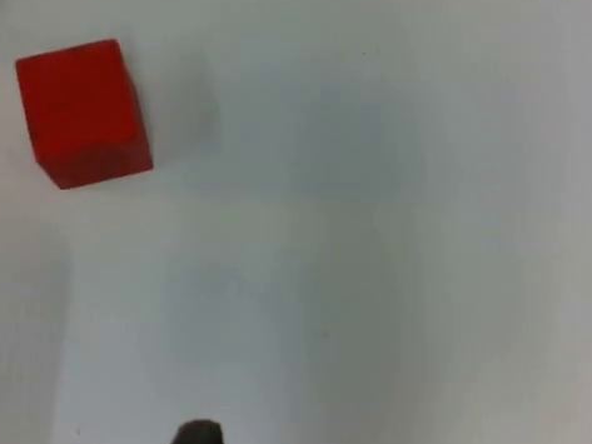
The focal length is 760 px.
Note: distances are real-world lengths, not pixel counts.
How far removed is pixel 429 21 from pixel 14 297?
257 millimetres

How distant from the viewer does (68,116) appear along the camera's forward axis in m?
0.34

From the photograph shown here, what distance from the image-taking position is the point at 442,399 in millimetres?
364

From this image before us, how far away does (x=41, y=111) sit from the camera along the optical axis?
1.123 feet

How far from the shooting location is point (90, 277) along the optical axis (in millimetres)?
373

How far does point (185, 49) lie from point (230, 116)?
45 mm

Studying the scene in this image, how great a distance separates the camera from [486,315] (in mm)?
375

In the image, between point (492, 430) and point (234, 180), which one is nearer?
point (492, 430)

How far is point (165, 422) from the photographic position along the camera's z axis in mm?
356

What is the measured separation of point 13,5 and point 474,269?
0.909ft

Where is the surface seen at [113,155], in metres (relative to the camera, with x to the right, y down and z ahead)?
(-0.085, -0.031, 0.355)

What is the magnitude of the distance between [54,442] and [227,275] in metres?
0.11

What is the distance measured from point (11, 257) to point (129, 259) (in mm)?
58

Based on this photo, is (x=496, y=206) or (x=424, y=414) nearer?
(x=424, y=414)

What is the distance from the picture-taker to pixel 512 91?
406mm

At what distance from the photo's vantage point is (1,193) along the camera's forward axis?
382 mm

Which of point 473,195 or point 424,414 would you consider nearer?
point 424,414

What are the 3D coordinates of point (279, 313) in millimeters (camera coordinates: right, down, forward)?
(-8, 45, 372)

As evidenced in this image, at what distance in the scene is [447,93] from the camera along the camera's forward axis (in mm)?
405

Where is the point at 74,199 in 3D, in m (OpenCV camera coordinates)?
(-0.112, -0.011, 0.383)

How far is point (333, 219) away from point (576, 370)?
0.14 metres
